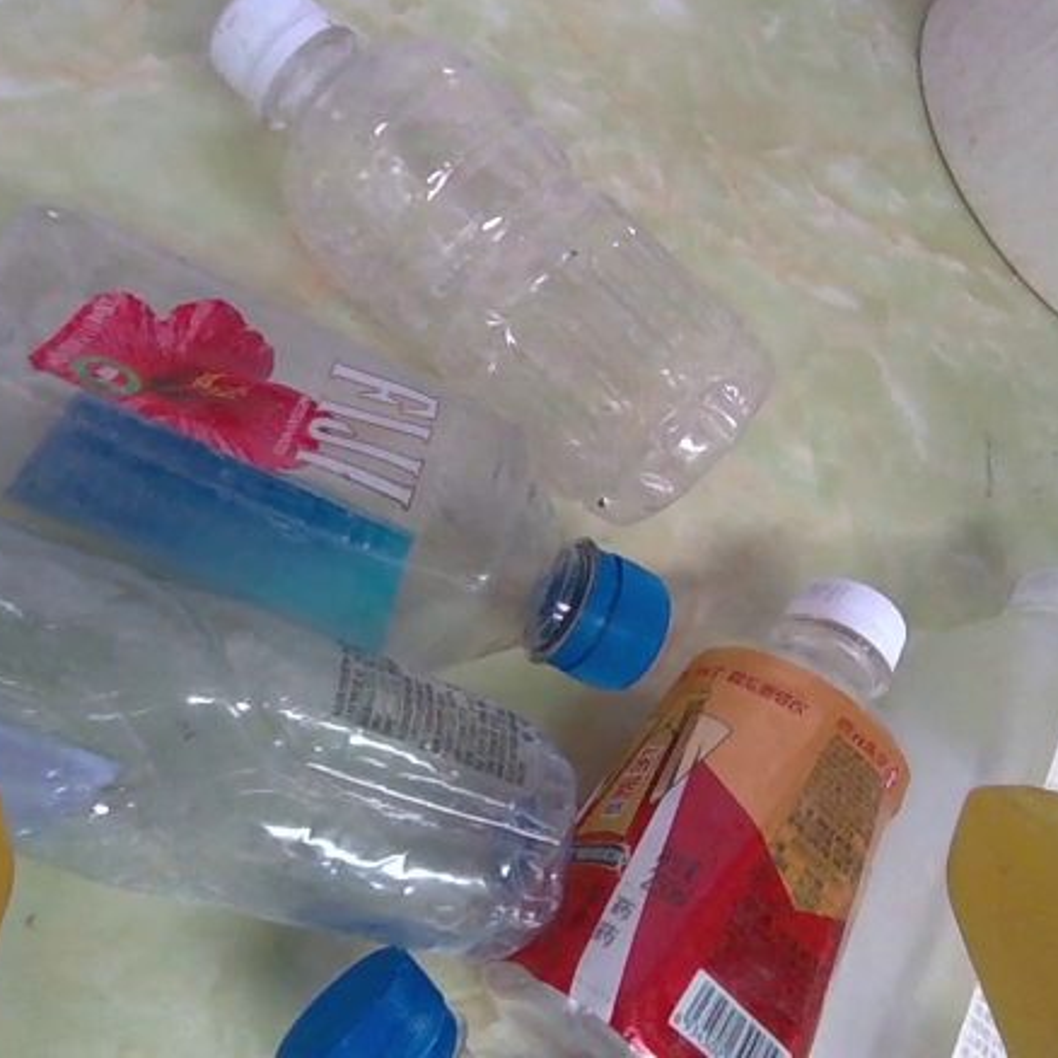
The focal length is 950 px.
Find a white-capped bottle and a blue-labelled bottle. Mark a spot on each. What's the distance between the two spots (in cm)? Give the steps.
White-capped bottle: at (448, 213), depth ~ 22.2 cm
Blue-labelled bottle: at (109, 387), depth ~ 17.2 cm
Difference in the image plane ~ 7.6 cm
Depth difference = 22.2 - 17.2 = 5.0 cm
Total distance = sqrt(difference in the image plane**2 + depth difference**2) = sqrt(7.6**2 + 5.0**2) = 9.1 cm
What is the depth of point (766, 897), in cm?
18.4
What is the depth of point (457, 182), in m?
0.221
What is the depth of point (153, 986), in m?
0.191
